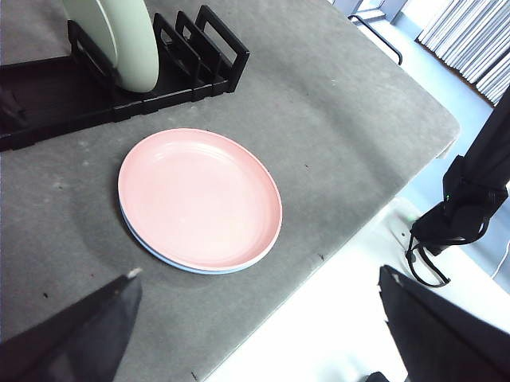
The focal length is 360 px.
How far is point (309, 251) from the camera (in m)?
0.490
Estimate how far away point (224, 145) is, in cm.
50.7
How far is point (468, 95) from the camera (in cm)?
322.0
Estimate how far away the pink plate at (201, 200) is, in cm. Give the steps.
True span ~ 20.0 cm
Edges: (119, 179), (281, 220)
Span in the image = sqrt((281 - 119)**2 + (220 - 179)**2) = 167 px
Distance = focal length * true span / span in the image = 360 * 20.0 / 167 = 43.1 cm
